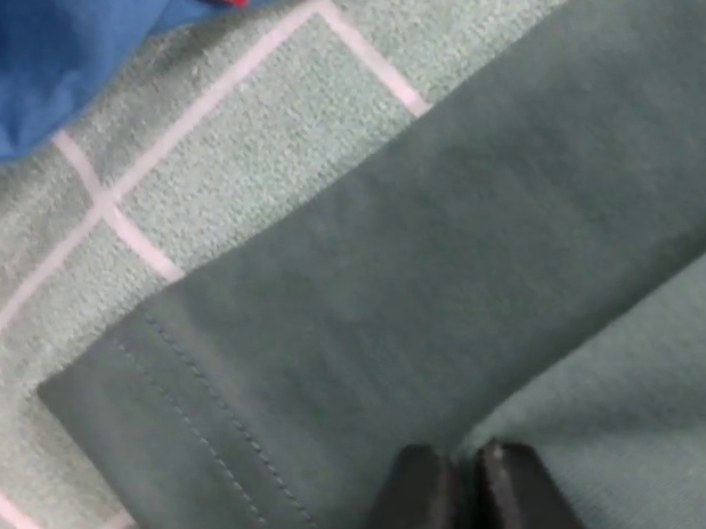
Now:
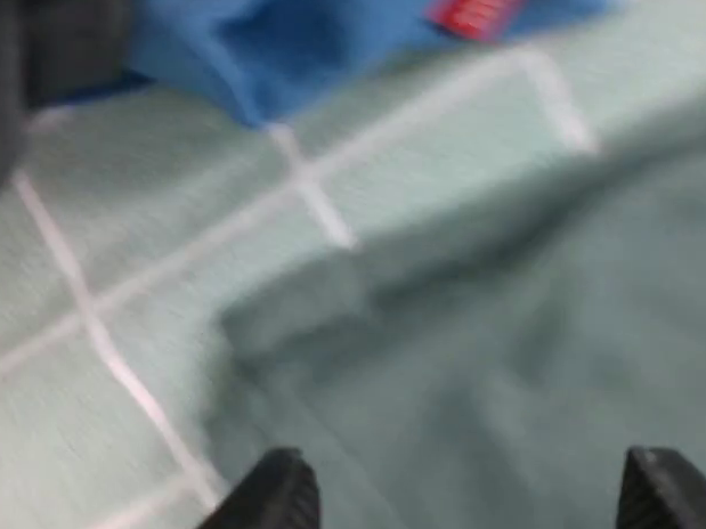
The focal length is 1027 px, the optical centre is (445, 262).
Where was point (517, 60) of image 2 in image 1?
[309, 17]
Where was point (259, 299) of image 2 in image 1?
[85, 352]
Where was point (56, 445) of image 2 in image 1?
out of view
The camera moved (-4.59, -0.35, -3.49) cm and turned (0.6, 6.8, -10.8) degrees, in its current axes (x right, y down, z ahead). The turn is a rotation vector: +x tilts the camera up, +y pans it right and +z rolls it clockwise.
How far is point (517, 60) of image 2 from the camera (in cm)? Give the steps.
In image 1: (309, 17)
Lens distortion: small
Corrected for the turn = (309, 17) rotated by (-0.6, -6.8, 10.8) degrees = (232, -10)
Shift in x = 232 - 517 = -285 px
Pixels from centre = 232 - 445 = -213 px
Depth = (focal length × move right - pixels from centre × move ahead) / shift = (1027 × (-4.59) - (-213) × (-3.49)) / (-285) = (-4713.93 - 743.37) / (-285) = -5457.3 / (-285) = 19.1 cm
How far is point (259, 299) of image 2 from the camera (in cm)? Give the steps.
In image 1: (85, 352)
Lens distortion: small
Corrected for the turn = (85, 352) rotated by (-0.6, -6.8, 10.8) degrees = (-70, 283)
Shift in x = -70 - 259 = -329 px
Pixels from centre = -70 - 445 = -515 px
Depth = (focal length × move right - pixels from centre × move ahead) / shift = (1027 × (-4.59) - (-515) × (-3.49)) / (-329) = (-4713.93 - 1797.35) / (-329) = -6511.28 / (-329) = 19.8 cm
